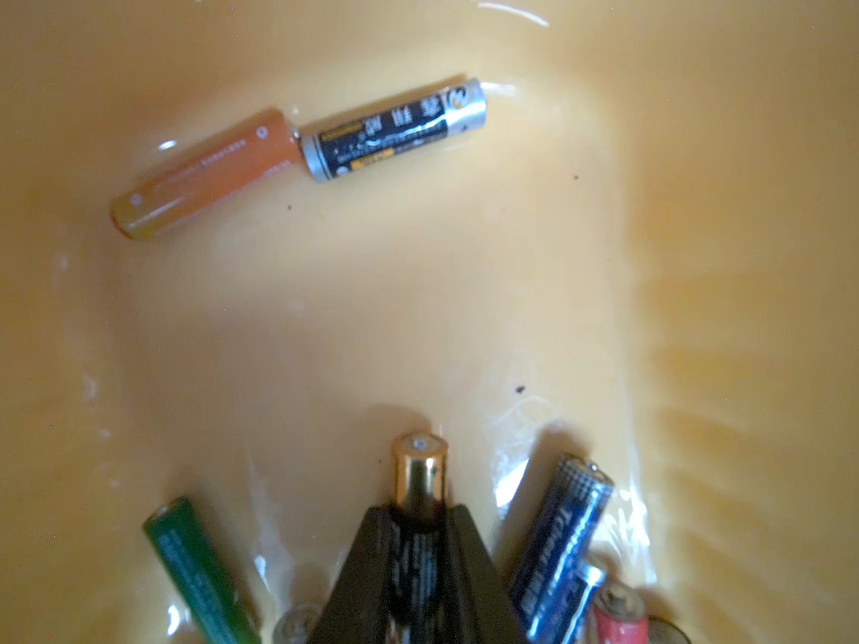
How long is the orange battery at (254, 151) in actual size? about 44 millimeters
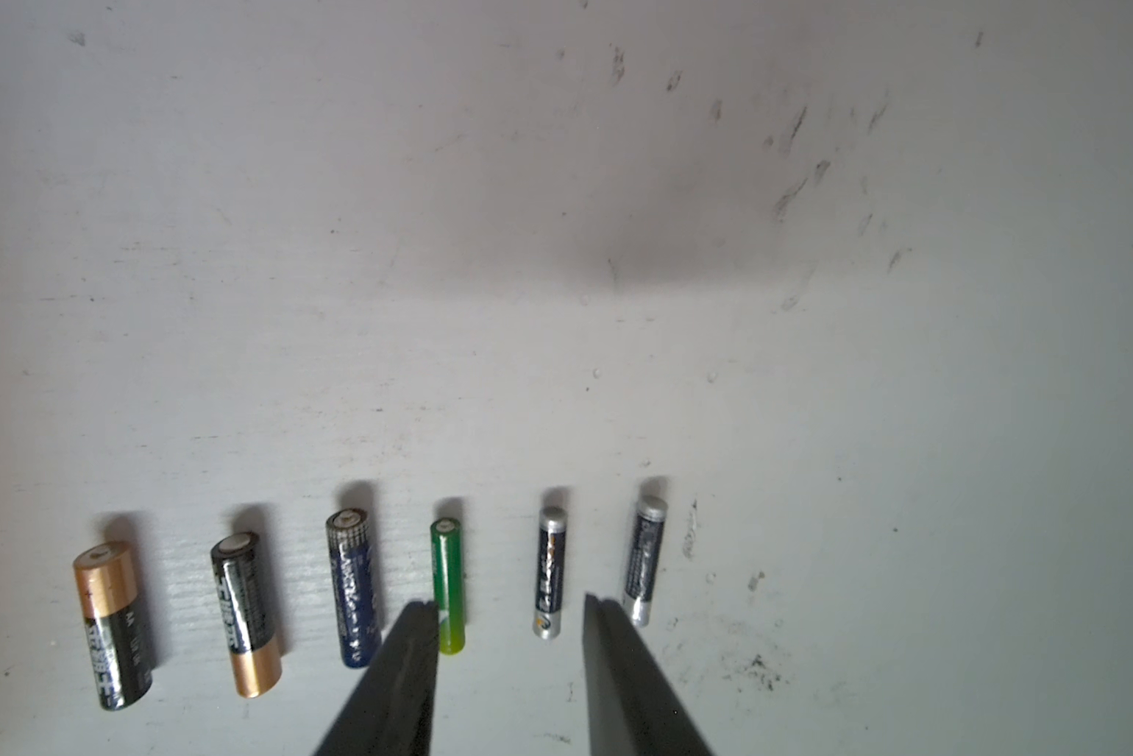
How long is the black-and-copper battery at (105, 573) in actual size? about 50 millimeters
